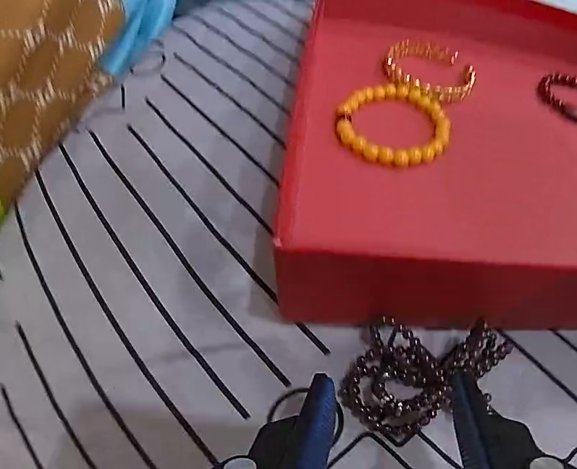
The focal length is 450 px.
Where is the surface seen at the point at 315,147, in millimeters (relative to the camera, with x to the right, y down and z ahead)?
(12, -42, 213)

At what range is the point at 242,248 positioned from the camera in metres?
0.18

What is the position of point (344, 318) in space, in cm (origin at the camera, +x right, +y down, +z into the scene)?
(1.9, 3.0, 15.4)

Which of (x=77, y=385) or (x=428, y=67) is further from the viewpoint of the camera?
(x=428, y=67)

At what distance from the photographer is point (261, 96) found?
0.791 feet

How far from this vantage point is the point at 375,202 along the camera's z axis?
0.19 m

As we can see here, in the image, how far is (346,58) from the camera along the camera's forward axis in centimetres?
26.3

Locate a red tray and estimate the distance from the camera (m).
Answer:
[508,291], 0.130 m

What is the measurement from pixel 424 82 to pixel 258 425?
21.3cm

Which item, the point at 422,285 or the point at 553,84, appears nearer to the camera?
the point at 422,285

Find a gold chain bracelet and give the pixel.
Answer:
[432,63]

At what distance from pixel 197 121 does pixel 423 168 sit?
0.12 meters

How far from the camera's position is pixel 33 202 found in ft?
0.64

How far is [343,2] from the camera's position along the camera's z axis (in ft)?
0.92

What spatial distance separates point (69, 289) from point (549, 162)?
0.810ft

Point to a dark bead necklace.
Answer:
[407, 378]

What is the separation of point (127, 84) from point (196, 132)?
73mm

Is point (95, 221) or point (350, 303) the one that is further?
point (95, 221)

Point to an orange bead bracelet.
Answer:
(392,124)

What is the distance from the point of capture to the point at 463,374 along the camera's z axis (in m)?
0.11

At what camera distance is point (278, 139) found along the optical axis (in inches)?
8.64
